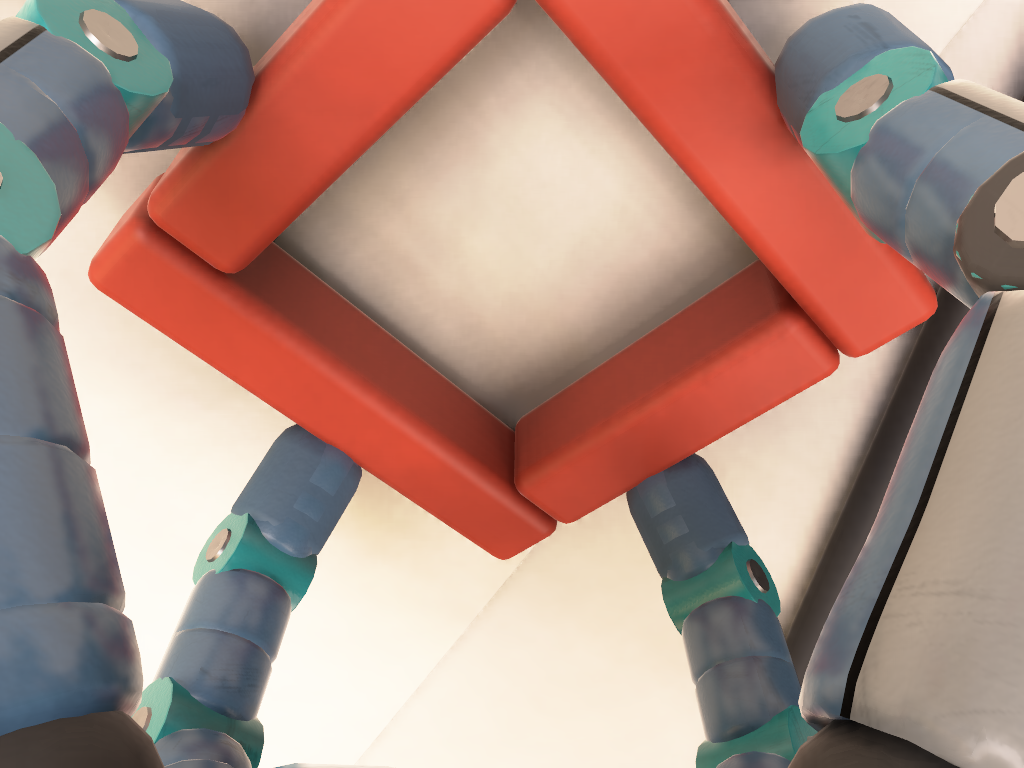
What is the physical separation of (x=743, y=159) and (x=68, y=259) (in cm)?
10.4

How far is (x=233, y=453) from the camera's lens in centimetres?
16.5

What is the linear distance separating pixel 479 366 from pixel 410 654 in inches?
3.64

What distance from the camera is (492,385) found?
0.154 metres

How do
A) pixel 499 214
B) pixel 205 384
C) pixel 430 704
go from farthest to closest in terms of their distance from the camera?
pixel 430 704 → pixel 205 384 → pixel 499 214

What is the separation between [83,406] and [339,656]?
0.294 feet

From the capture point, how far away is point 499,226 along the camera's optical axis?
0.133 m

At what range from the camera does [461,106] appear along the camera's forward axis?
0.396 feet

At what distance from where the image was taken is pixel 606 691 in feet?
0.743

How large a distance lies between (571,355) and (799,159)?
2.22 inches

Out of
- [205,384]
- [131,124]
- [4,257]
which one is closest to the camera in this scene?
[4,257]

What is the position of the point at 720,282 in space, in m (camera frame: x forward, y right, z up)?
(0.140, 0.034, 0.016)

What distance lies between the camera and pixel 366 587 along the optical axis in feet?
0.632

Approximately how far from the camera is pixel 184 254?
11.5 cm

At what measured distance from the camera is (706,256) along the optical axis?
0.448 ft

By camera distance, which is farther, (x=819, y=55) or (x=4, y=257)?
(x=819, y=55)

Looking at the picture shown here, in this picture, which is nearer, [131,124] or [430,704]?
[131,124]

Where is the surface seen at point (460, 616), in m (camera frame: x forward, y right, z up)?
(0.200, -0.012, -0.054)

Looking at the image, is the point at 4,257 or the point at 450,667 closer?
the point at 4,257

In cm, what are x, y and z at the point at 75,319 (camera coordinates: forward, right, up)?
(14.5, -7.3, 1.1)

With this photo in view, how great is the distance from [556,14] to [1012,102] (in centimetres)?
4.6

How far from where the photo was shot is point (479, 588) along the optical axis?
0.193 m

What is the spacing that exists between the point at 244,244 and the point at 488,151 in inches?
1.47
